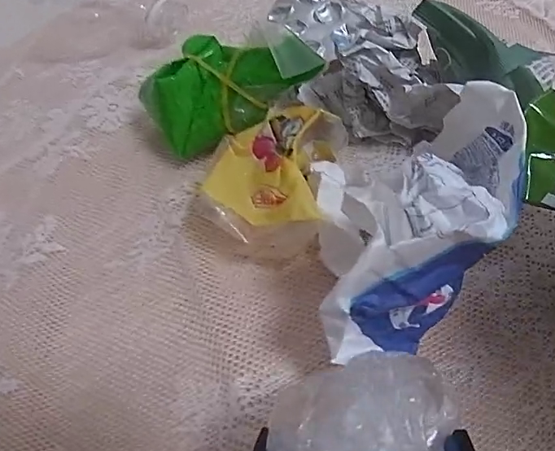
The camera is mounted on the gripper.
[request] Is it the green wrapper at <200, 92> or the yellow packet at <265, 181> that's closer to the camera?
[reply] yellow packet
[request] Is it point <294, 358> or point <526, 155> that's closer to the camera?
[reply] point <526, 155>
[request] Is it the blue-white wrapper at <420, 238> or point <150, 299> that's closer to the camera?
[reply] blue-white wrapper at <420, 238>
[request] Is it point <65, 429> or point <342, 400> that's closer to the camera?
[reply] point <342, 400>
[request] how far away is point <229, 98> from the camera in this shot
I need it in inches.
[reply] 8.6
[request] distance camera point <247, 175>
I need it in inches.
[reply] 7.6
